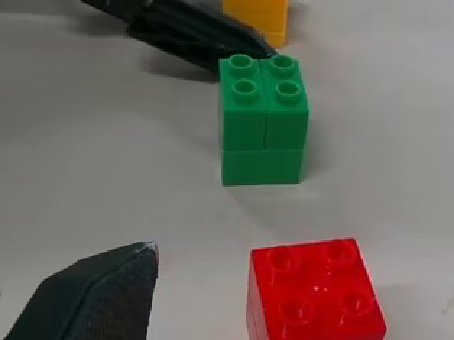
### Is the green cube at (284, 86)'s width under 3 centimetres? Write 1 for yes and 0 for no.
1

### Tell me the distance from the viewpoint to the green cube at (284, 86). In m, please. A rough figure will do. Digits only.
0.21

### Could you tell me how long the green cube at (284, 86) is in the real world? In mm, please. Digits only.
36

